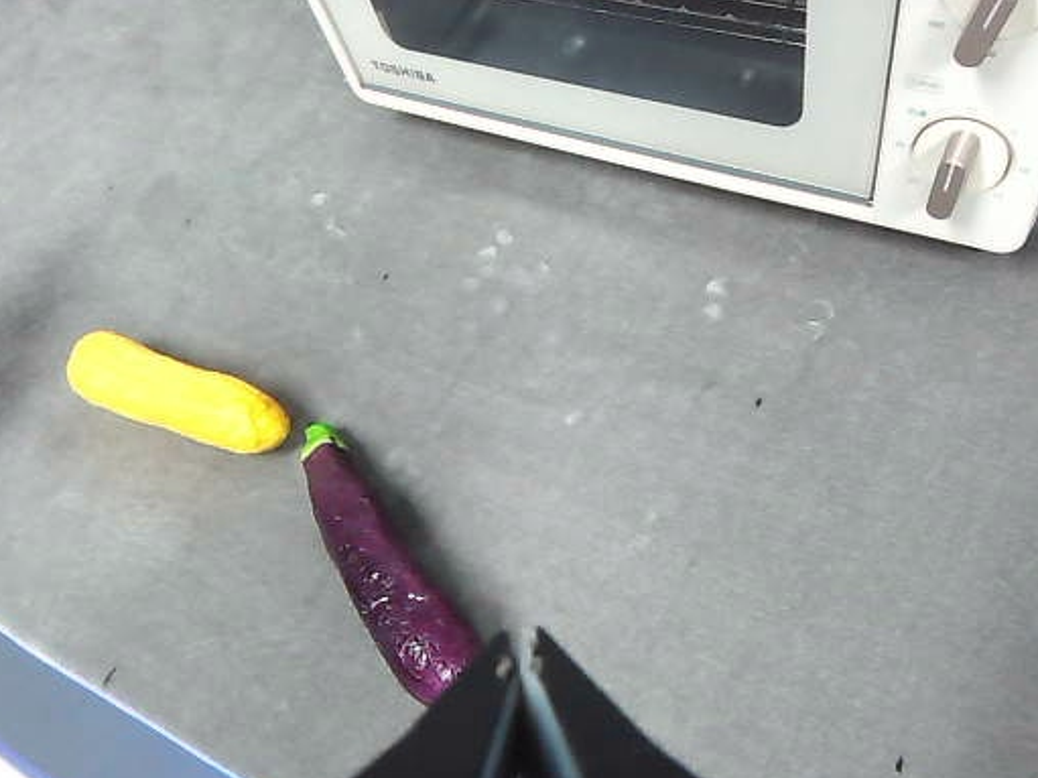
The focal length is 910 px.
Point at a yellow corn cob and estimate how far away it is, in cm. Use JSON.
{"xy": [177, 391], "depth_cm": 45.8}
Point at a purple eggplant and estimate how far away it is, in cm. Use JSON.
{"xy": [380, 571], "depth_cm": 38.7}
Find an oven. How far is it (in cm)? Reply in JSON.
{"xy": [862, 124], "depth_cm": 37.5}
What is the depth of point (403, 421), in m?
0.461
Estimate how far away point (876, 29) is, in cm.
33.3
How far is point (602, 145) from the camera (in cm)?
46.0
